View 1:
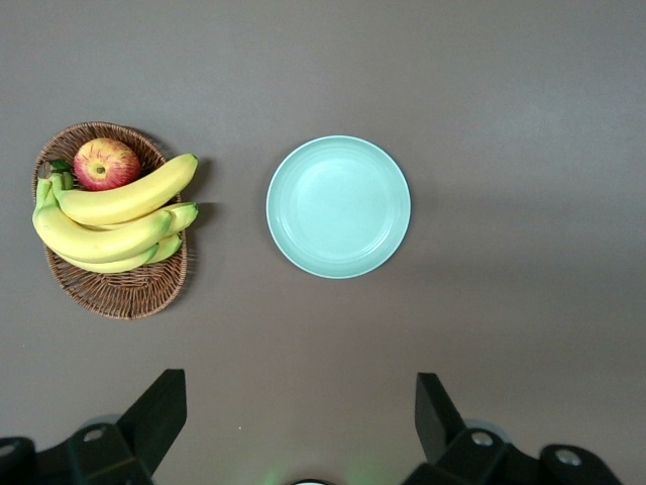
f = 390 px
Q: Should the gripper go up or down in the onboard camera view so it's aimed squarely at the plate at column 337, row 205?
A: up
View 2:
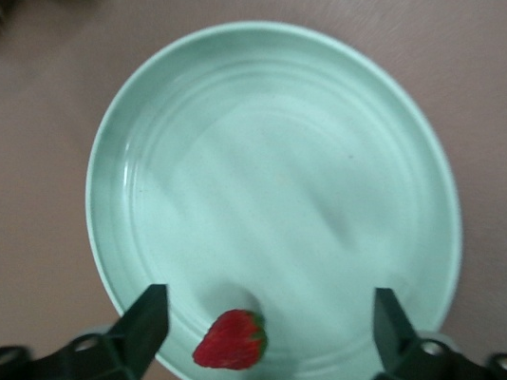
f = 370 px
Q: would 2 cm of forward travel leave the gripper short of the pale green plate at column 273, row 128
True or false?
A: true
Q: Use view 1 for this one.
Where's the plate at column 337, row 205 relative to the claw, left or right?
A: right
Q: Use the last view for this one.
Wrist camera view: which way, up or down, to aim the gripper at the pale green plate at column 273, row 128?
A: up
